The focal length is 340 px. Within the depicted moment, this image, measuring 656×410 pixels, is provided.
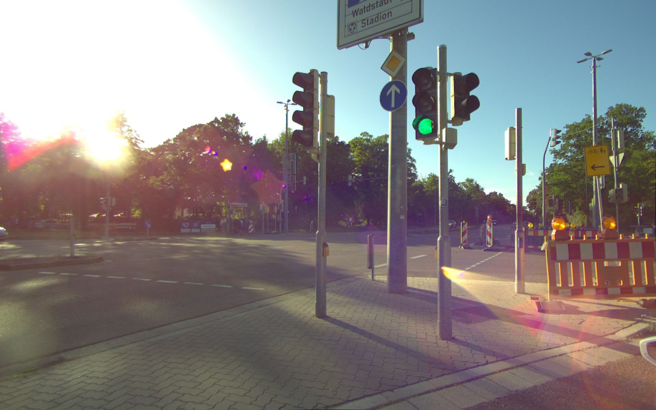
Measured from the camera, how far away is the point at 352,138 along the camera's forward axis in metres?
73.4

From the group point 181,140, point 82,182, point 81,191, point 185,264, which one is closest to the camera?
point 185,264

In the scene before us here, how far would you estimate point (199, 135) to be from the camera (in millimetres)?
56162

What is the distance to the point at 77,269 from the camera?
8533 millimetres

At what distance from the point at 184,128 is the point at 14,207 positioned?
44754 mm

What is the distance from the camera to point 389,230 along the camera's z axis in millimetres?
6490

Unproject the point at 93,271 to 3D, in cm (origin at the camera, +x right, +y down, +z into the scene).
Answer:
(-573, 149, 813)

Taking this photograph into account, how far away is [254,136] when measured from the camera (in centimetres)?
5193

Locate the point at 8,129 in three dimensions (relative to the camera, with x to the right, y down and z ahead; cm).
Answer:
(-5818, -1352, 6080)

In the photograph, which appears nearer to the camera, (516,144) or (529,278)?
(516,144)

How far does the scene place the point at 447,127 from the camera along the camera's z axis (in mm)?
4037

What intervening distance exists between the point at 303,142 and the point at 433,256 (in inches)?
91.0

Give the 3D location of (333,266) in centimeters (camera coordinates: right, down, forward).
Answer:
(8, 161, 960)

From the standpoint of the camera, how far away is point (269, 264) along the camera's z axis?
979 cm

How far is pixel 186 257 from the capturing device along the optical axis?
1095cm

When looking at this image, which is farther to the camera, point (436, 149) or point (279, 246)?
point (279, 246)

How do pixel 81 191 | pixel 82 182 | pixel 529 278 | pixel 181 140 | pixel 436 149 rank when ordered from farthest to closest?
1. pixel 181 140
2. pixel 82 182
3. pixel 81 191
4. pixel 529 278
5. pixel 436 149

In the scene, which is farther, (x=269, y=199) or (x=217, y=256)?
(x=269, y=199)

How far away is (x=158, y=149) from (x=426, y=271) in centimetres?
6003

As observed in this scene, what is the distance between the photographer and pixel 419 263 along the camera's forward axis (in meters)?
10.3

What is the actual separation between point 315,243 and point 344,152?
60822 mm

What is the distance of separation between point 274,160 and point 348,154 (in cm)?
2509

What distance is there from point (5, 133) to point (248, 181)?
4877cm
